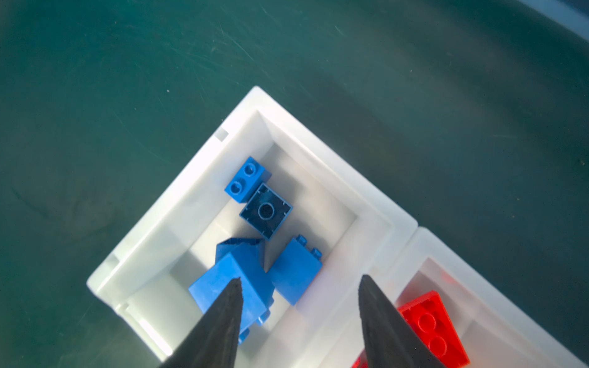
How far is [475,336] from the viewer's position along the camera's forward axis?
171 mm

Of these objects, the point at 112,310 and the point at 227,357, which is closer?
the point at 227,357

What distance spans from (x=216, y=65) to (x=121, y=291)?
19.5cm

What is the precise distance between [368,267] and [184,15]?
283 millimetres

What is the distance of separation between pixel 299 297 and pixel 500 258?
6.93 inches

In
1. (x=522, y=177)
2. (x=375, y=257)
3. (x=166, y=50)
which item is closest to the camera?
(x=375, y=257)

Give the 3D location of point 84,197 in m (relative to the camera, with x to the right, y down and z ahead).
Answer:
(-0.202, 0.012, 0.203)

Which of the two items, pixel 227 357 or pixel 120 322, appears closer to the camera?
pixel 227 357

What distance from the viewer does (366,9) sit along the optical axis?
8.23 inches

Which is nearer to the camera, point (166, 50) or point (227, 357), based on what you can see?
point (227, 357)

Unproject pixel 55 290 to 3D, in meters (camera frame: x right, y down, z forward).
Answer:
(-0.217, 0.090, 0.196)

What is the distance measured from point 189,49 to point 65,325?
267mm

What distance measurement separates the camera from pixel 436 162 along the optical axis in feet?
0.634

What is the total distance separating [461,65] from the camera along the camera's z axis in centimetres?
20.0

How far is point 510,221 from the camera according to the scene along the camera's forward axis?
0.187 metres

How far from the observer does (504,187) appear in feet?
0.621

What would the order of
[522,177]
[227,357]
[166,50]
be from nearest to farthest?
1. [227,357]
2. [522,177]
3. [166,50]

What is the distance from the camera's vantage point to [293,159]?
7.70 inches

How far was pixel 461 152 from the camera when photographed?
0.193 m

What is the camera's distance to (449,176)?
0.629 feet

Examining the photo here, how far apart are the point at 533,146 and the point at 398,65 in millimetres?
142

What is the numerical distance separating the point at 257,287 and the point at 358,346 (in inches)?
2.37

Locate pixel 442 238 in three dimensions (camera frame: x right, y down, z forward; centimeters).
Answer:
(13.1, 4.5, 18.8)
